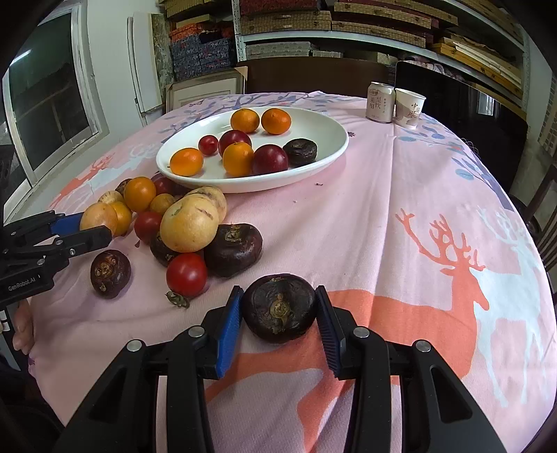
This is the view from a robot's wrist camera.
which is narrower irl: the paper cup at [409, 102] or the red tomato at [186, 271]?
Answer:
the red tomato
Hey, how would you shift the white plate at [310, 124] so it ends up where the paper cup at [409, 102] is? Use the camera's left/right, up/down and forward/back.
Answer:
right 0.223 m / up 0.103 m / forward 0.017 m
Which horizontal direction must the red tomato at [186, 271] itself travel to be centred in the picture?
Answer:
right
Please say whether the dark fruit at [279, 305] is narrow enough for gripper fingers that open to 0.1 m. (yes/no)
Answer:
yes
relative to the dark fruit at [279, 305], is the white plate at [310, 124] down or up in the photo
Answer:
up
